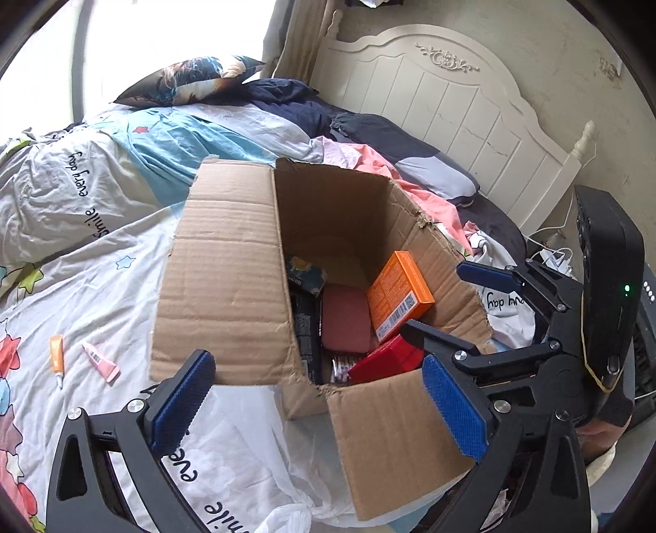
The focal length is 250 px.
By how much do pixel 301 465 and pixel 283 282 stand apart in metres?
0.19

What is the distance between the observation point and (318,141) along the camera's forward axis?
0.60 meters

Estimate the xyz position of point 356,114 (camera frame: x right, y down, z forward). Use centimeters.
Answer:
(16.4, -72.2, 91.5)

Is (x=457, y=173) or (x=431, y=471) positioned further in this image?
(x=457, y=173)

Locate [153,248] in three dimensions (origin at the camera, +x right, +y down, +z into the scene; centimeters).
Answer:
(-26.3, -5.2, 33.9)

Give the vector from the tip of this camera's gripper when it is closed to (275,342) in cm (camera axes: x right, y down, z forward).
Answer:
(-2.3, -0.1, 0.2)

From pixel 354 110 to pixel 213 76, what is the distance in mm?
954

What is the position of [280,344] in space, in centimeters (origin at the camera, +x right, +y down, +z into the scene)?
(-2.0, 3.4, 13.3)

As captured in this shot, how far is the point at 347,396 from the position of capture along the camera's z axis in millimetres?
125

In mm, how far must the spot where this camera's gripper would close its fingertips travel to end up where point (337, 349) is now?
158

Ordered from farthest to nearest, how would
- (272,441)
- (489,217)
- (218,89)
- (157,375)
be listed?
(489,217) > (218,89) > (272,441) > (157,375)

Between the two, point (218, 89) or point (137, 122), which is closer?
point (137, 122)

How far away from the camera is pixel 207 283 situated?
0.14 m

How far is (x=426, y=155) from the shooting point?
832 mm

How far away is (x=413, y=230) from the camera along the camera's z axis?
287mm

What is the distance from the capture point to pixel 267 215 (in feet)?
0.65

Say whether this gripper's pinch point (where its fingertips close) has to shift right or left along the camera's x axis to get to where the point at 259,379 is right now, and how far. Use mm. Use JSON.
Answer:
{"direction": "left", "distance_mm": 29}

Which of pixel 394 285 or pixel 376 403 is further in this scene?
pixel 394 285

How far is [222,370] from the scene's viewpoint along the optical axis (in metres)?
0.11

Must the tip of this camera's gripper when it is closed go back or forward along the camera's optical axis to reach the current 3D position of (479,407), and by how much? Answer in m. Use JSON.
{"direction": "back", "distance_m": 0.066}

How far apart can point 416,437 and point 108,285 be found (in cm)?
40.5

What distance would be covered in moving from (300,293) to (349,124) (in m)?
0.83

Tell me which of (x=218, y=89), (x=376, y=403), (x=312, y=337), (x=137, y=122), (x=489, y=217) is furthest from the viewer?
(x=489, y=217)

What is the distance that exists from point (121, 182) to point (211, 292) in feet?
1.33

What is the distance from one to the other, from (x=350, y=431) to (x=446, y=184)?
2.792 ft

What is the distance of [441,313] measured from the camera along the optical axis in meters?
0.25

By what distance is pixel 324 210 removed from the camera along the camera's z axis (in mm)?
340
